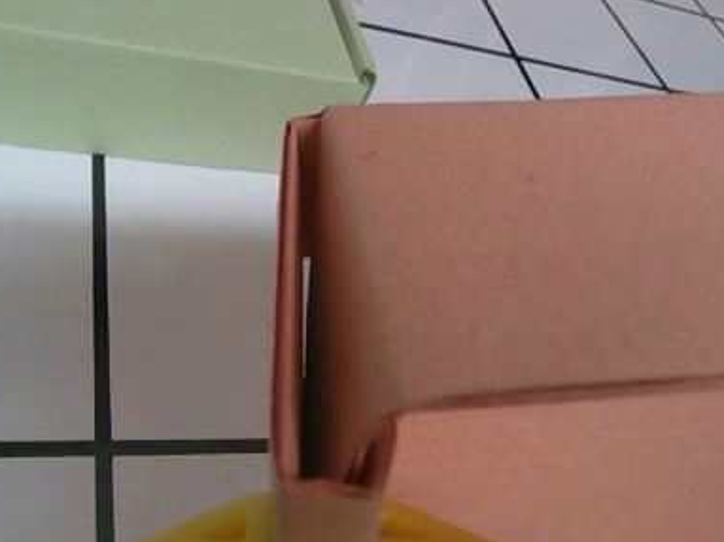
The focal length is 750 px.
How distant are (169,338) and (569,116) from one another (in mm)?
143

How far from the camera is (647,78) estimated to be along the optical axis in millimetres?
414

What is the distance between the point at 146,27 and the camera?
206mm

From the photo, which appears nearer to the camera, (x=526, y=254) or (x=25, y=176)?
(x=526, y=254)

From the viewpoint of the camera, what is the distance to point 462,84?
0.334m

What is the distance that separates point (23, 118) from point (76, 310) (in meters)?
0.061

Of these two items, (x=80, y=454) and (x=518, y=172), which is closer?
(x=518, y=172)

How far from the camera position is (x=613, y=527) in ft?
0.413

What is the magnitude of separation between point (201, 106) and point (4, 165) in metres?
0.059

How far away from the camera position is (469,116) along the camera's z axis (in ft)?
0.239

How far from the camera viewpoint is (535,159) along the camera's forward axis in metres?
0.069

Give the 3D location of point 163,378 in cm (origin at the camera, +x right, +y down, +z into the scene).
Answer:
(-5.0, 2.7, 18.6)

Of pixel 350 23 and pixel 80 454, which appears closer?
pixel 80 454

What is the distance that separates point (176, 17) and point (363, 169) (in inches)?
6.75

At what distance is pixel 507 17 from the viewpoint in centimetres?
39.5

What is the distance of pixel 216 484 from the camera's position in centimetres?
17.4

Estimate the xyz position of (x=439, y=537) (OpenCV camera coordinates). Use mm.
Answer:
(8, 28, 79)
